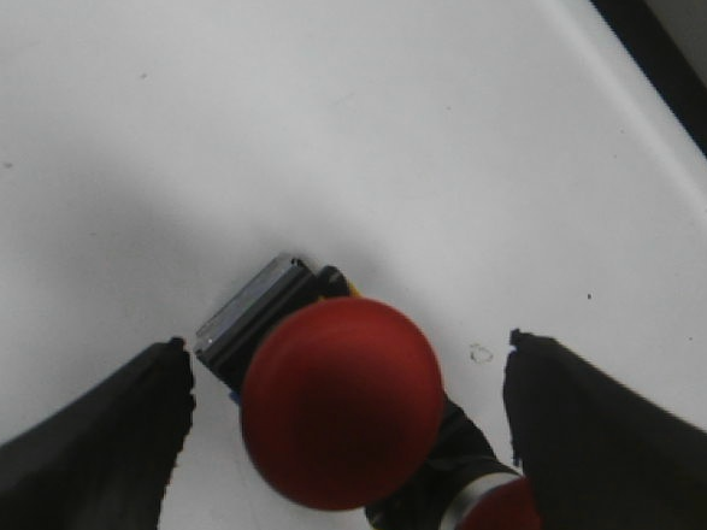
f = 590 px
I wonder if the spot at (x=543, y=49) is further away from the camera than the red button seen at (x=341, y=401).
yes
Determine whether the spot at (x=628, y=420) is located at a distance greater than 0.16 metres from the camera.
no
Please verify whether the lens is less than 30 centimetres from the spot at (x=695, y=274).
yes
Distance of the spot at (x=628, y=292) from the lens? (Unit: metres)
0.22
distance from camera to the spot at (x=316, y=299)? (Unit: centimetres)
15
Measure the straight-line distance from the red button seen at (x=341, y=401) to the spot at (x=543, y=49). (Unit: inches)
6
